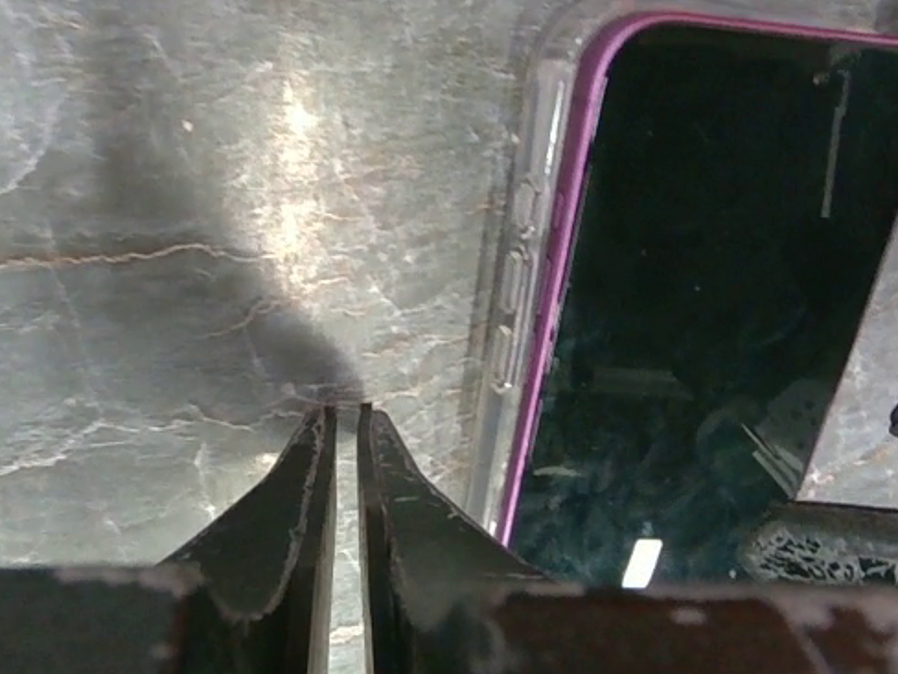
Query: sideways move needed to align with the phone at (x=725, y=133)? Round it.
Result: 7 centimetres to the right.
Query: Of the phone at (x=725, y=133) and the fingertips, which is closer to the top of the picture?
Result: The phone at (x=725, y=133).
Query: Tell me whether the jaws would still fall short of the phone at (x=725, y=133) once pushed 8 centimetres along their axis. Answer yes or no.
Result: No.
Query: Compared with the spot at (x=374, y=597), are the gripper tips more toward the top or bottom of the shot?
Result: Top.
